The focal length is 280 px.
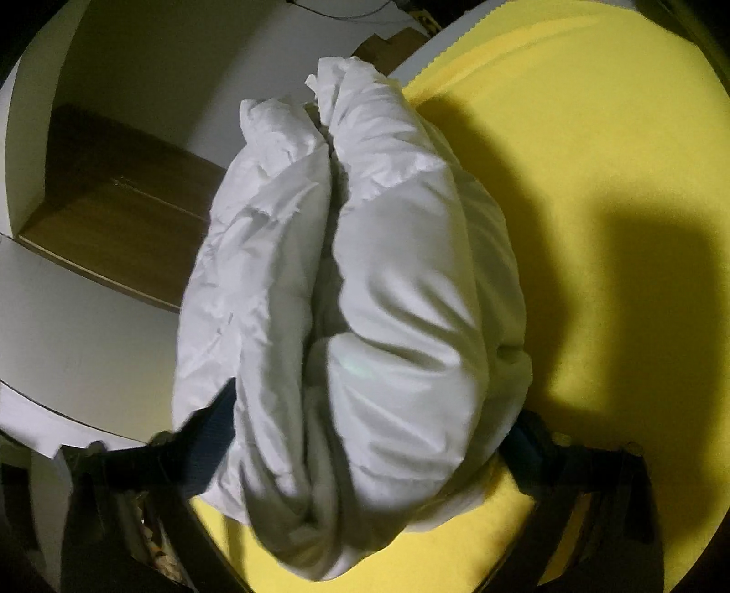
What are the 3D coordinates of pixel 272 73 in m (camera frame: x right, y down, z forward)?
(-0.470, -1.201, 1.069)

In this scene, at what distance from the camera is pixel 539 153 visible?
0.115 m

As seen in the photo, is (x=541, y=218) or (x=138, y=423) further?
(x=138, y=423)

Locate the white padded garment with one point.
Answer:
[365,273]

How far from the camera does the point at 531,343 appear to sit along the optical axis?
10.0 cm

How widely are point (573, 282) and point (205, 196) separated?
159.3 cm

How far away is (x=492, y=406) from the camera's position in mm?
78

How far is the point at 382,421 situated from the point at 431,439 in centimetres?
1.3

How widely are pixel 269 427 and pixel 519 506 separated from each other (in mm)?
99

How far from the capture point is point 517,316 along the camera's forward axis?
0.282ft

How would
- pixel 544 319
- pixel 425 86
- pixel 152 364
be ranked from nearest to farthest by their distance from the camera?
pixel 544 319
pixel 425 86
pixel 152 364

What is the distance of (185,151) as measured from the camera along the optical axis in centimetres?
131.0

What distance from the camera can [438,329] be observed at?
0.065 m

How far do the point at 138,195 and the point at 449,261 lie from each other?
4.827 feet

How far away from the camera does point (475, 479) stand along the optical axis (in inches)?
3.10

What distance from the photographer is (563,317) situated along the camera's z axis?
0.091 m

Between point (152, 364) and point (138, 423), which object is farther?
point (152, 364)

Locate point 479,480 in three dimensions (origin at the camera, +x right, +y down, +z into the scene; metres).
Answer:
(0.043, 0.065, 0.079)
